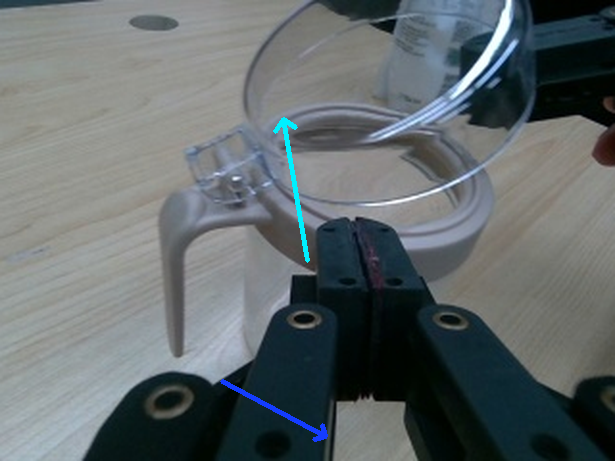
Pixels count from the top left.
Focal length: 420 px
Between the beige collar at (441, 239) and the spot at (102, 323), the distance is 15.1 cm.
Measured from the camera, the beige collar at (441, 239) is 10.4 cm away.
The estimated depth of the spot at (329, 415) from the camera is 5.2 cm.
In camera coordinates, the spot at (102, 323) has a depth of 18.2 cm.
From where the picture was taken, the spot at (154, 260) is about 21.1 cm away.
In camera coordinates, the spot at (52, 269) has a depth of 19.8 cm.
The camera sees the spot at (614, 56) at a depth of 11.2 cm.
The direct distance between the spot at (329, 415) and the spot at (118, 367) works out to 14.5 cm.
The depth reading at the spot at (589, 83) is 11.4 cm.
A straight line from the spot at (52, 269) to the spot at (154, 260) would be 4.6 cm long.
